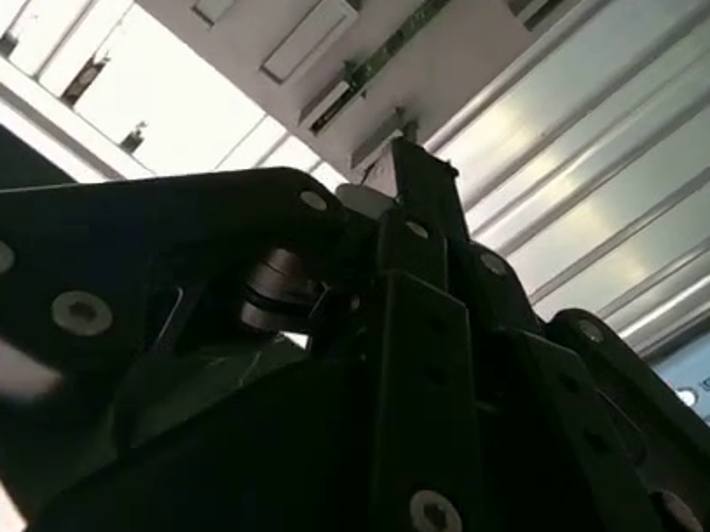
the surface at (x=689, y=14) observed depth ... 324 millimeters
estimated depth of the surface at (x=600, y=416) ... 93 millimeters
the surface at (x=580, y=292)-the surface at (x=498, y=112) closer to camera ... the surface at (x=498, y=112)
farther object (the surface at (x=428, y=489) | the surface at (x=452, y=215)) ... the surface at (x=452, y=215)
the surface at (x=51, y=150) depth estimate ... 386 millimeters
